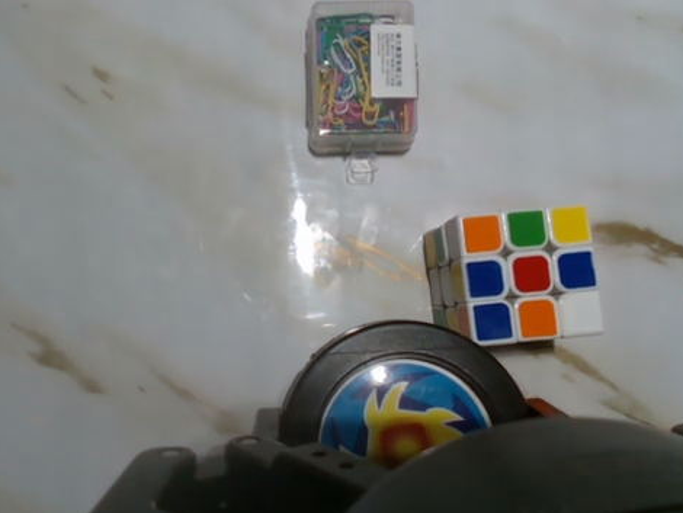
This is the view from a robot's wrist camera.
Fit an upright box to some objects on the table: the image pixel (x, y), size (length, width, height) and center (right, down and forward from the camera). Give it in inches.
- rubik's cube: [497, 278], [2.3, 2.1, 2.2], [2.8, 0.4, 12.0] in

